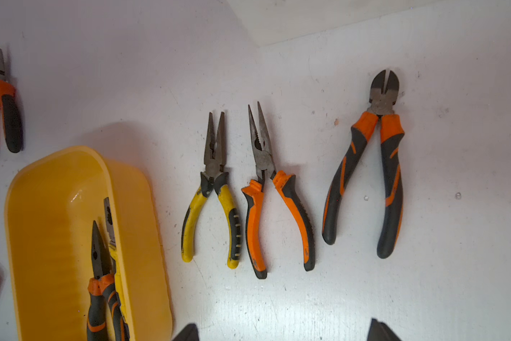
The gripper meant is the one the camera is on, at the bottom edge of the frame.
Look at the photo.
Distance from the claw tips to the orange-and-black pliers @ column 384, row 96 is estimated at 207 mm.
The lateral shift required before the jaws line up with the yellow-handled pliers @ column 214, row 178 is 87 mm left.
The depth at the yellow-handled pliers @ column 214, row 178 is 269 mm.
